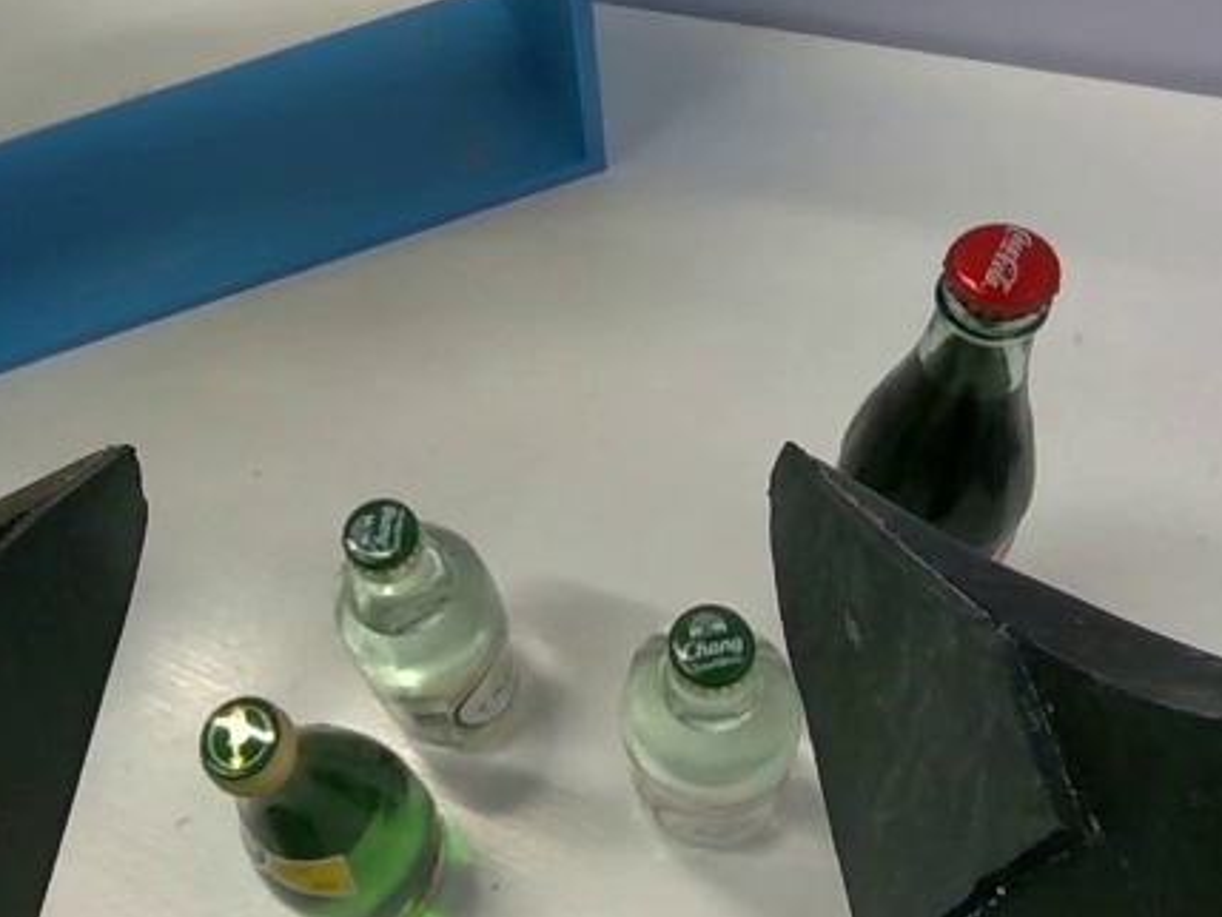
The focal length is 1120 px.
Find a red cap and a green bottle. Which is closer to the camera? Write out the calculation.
Red cap: pixel (1001, 269), depth: about 27.7 cm
Green bottle: pixel (343, 832), depth: about 38.2 cm
Depths: 27.7 < 38.2
Closer to the camera: red cap
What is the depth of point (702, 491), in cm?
56.6
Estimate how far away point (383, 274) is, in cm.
67.9
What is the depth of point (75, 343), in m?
0.680
